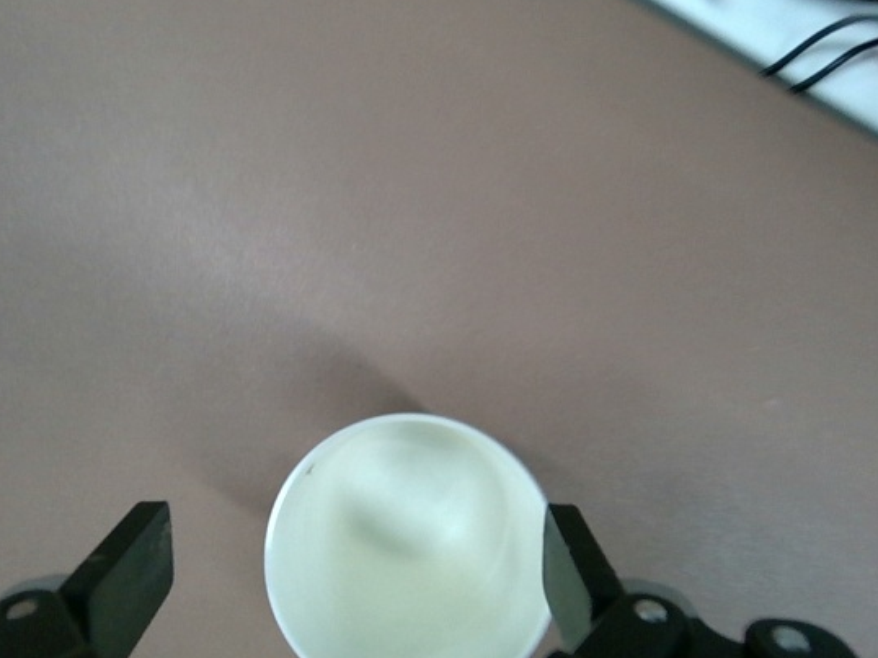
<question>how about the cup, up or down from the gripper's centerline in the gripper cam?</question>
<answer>down</answer>
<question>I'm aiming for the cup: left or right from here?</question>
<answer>right</answer>
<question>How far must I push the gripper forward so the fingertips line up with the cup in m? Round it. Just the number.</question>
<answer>0.07</answer>
